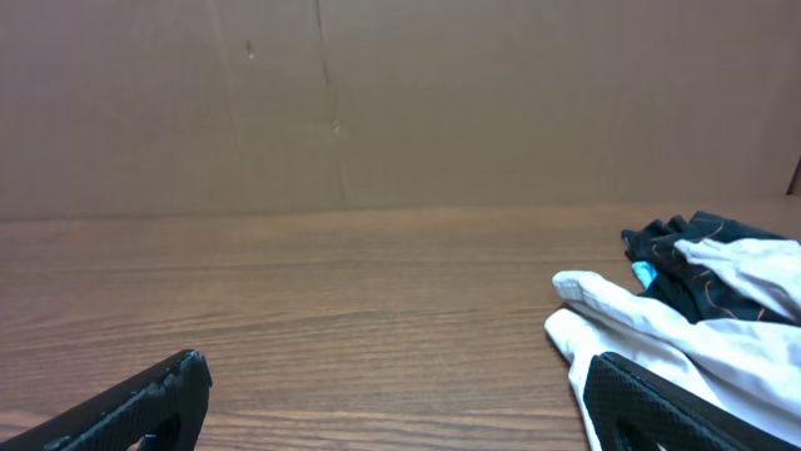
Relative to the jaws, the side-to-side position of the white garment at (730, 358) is 219 millimetres to the right.
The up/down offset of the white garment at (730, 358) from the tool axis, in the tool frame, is 120 millimetres down.
